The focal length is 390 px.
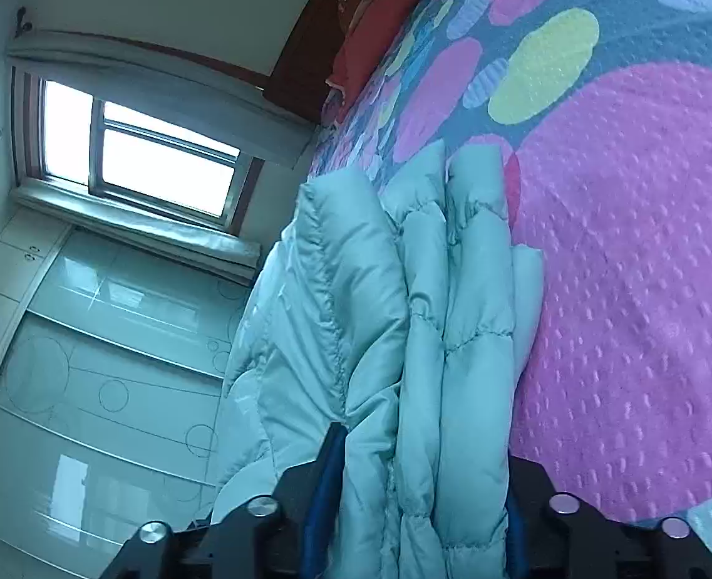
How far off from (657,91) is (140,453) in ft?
7.677

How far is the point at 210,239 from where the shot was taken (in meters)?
2.343

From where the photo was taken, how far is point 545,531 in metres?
0.062

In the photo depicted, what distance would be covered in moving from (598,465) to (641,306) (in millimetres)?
55

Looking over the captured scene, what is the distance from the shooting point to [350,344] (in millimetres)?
134

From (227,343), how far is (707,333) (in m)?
2.471

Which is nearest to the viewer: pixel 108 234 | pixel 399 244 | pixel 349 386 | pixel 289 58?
pixel 349 386

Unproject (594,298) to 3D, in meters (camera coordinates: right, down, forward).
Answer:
(0.086, 0.001, 0.120)

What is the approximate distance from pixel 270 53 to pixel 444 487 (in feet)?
6.367

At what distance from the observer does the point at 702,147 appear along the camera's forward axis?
0.280ft

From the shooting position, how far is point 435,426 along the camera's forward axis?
10.2 centimetres

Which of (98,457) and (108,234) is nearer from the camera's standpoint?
(98,457)

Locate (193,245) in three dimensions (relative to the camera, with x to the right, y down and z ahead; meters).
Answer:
(-1.040, -0.300, 2.306)

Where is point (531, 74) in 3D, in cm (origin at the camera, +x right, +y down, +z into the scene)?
(9.7, -13.2, 18.5)

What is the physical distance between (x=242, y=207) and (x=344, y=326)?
2294 millimetres

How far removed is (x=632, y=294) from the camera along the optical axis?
105mm

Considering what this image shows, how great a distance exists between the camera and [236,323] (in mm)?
2452

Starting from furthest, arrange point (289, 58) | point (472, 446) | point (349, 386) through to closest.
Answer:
1. point (289, 58)
2. point (349, 386)
3. point (472, 446)

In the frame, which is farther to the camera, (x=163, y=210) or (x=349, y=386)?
(x=163, y=210)

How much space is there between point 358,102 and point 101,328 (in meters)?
2.016

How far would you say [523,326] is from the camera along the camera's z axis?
13.0 cm

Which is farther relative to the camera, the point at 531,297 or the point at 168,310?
the point at 168,310

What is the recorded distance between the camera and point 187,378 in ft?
6.972
